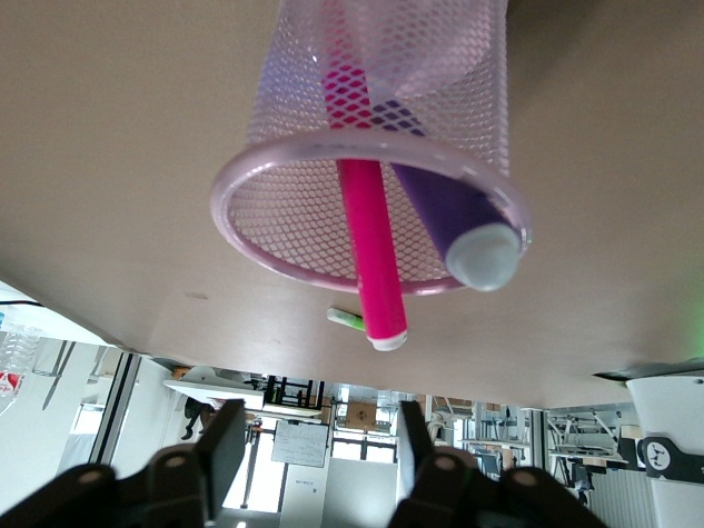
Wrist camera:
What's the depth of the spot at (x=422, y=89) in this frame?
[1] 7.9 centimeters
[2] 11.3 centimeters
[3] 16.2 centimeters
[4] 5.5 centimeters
2

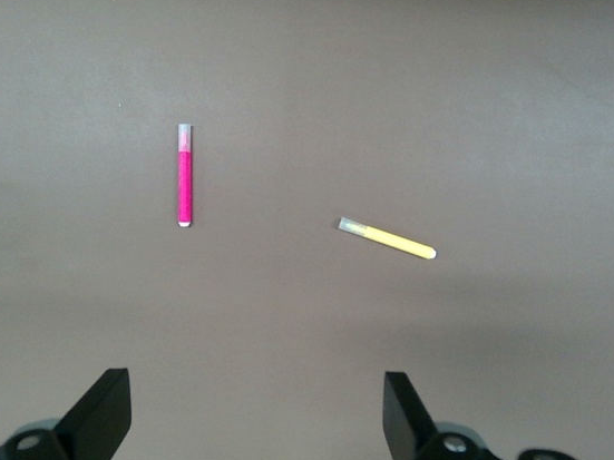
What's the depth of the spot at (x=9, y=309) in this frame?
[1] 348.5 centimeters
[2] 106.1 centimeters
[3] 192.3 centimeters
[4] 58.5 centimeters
4

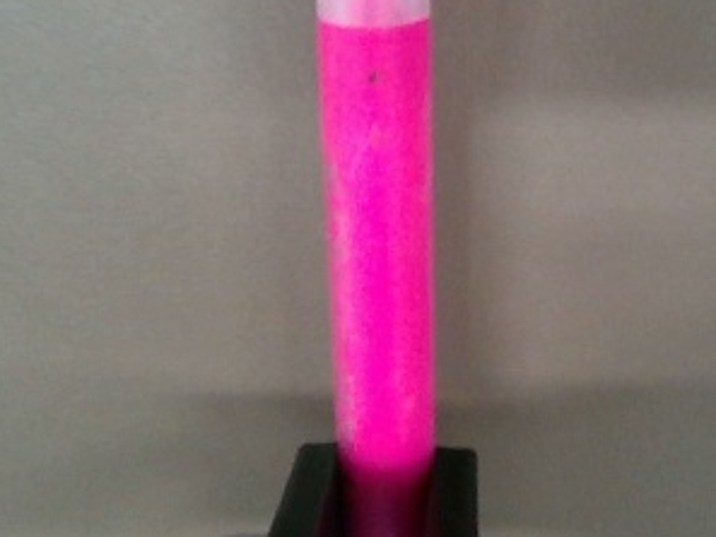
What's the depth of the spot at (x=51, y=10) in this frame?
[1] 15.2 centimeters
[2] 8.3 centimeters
1

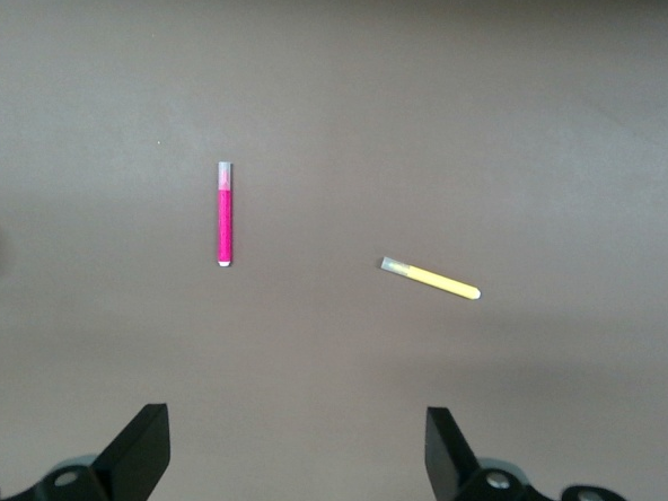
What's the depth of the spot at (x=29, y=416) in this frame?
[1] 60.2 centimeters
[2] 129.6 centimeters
1

